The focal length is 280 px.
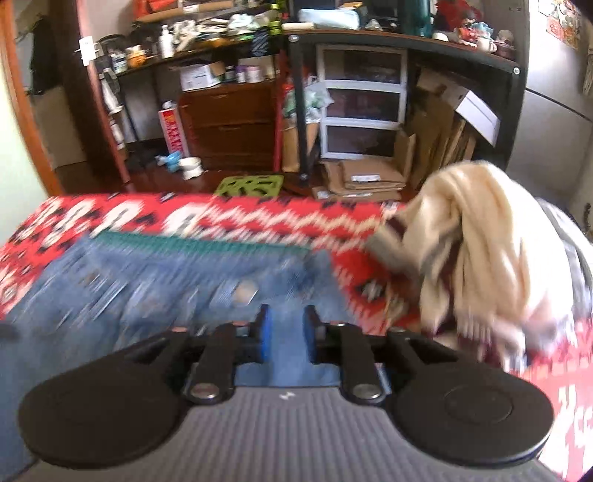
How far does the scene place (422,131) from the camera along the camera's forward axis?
1110mm

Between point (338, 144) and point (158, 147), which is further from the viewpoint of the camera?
point (158, 147)

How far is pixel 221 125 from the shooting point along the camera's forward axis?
132.6 centimetres

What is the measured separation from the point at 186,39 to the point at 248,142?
25.93 inches

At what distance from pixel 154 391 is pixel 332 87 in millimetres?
1472

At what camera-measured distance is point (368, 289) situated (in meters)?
0.231

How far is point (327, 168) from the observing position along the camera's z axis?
1.296 m

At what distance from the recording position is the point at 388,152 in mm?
1379

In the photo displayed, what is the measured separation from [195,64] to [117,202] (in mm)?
1182

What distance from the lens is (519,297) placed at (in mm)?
126

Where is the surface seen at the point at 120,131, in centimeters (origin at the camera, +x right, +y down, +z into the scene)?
(-104.9, -71.3, 141.6)

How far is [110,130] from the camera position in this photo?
1.321 metres

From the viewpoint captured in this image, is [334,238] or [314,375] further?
[334,238]

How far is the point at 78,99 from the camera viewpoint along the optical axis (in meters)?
1.578

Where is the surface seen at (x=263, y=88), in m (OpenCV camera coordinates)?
(-0.103, -0.727, 1.143)

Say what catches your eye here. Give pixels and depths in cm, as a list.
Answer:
- cream sweater (478, 241): 16.1 cm

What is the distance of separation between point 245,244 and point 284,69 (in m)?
1.121

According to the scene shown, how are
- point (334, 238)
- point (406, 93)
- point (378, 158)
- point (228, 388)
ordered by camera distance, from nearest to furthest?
point (228, 388), point (334, 238), point (406, 93), point (378, 158)
